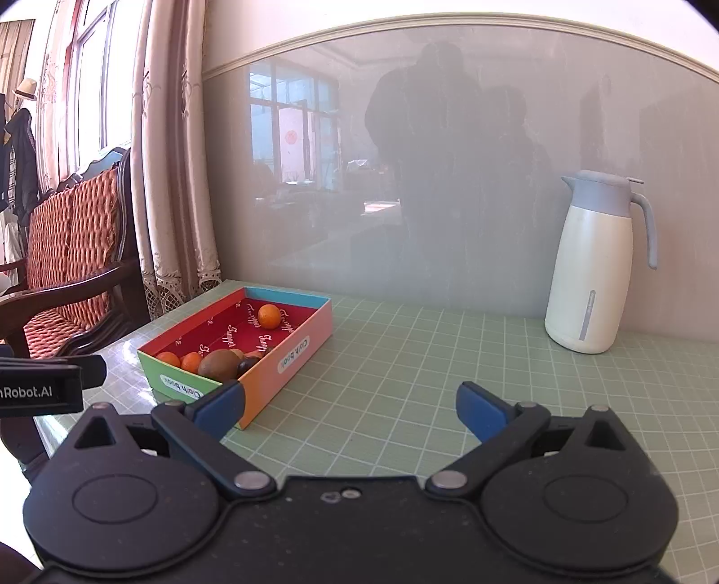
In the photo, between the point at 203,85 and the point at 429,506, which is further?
the point at 203,85

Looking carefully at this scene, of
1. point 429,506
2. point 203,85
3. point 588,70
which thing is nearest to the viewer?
point 429,506

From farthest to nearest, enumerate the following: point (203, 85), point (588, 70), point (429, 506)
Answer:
1. point (203, 85)
2. point (588, 70)
3. point (429, 506)

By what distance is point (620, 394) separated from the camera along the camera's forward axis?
0.32 meters

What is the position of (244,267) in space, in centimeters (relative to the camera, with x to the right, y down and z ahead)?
(-26.7, -9.7, 79.8)

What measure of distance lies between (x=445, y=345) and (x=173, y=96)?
78.6cm

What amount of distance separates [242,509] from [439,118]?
1.974 ft

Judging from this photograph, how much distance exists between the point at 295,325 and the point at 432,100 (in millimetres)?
454

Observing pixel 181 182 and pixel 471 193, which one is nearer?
pixel 471 193

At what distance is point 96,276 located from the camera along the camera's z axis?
2.147ft

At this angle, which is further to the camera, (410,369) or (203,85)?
(203,85)

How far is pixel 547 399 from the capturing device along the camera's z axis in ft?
1.11

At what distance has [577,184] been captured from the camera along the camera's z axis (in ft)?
1.22

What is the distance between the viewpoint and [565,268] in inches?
16.28

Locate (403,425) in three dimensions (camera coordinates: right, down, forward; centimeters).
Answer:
(5.3, 12.3, 32.9)

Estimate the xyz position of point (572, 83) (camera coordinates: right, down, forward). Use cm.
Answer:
(36.7, -37.1, 37.1)

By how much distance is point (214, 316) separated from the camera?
485mm

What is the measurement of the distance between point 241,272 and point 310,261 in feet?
0.69

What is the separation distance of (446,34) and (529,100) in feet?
0.61

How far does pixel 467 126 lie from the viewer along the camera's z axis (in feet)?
1.59

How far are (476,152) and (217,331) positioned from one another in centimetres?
51.7

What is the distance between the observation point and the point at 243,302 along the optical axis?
54.5cm

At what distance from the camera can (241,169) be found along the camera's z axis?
0.70 metres
